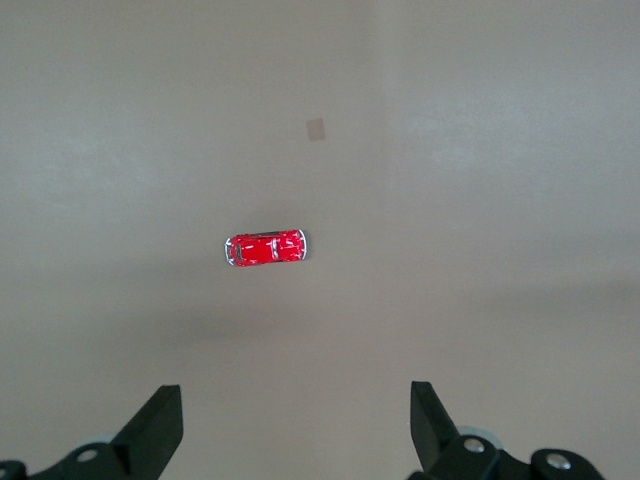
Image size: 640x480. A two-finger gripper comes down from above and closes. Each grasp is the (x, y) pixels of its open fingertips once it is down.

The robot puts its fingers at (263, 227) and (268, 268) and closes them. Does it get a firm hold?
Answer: Yes

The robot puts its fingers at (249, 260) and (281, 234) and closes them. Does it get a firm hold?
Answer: No

